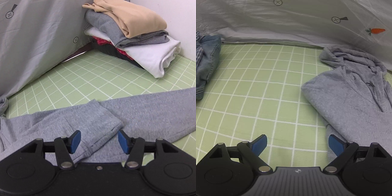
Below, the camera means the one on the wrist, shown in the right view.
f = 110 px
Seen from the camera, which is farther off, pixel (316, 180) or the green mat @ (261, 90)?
the green mat @ (261, 90)
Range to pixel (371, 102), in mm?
approximately 232 mm
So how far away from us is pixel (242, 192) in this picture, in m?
approximately 0.03 m
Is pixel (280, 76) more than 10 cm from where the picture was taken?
yes
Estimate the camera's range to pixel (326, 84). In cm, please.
approximately 25 cm
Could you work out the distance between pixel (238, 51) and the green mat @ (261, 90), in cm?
approximately 23 cm
